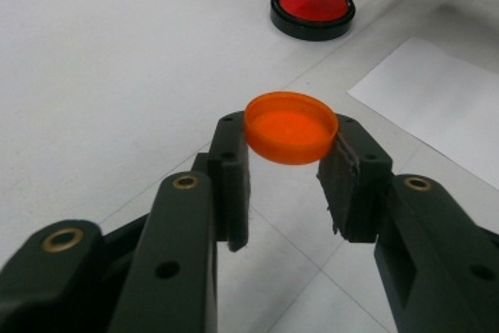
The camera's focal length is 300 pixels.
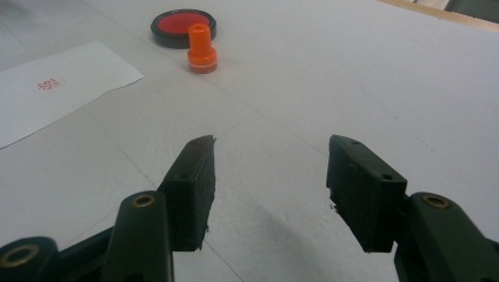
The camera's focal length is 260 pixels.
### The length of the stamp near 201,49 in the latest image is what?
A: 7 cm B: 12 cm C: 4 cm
C

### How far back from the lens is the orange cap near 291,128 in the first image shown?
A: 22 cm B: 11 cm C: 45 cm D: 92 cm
B

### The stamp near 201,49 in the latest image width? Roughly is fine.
2 cm

